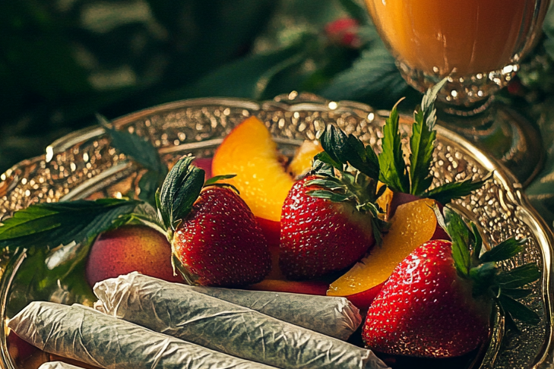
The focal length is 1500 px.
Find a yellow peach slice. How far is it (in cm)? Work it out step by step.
Pixel: (388, 253)
Opposite edges: (347, 296), (435, 202)
Apparent size = sqrt((435 - 347)^2 + (296 - 202)^2) = 129 px
Real size ≈ 3.9 cm
Distance from the camera = focal length * real size / apparent size = 1500 * 3.9 / 129 = 45.3 cm
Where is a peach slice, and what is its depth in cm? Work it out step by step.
Pixel: (255, 172)
Opposite edges: (237, 124), (277, 241)
Apparent size = sqrt((277 - 237)^2 + (241 - 124)^2) = 124 px
Real size ≈ 4.1 cm
Distance from the camera = focal length * real size / apparent size = 1500 * 4.1 / 124 = 49.6 cm
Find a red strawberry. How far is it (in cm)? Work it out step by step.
Pixel: (447, 296)
Opposite edges: (365, 340), (522, 245)
Apparent size = sqrt((522 - 365)^2 + (340 - 245)^2) = 184 px
Real size ≈ 5.3 cm
Distance from the camera = focal length * real size / apparent size = 1500 * 5.3 / 184 = 43.2 cm
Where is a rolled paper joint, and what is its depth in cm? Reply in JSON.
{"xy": [163, 361], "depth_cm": 43.4}
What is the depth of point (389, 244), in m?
0.46
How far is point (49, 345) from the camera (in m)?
0.45
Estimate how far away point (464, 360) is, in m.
0.44
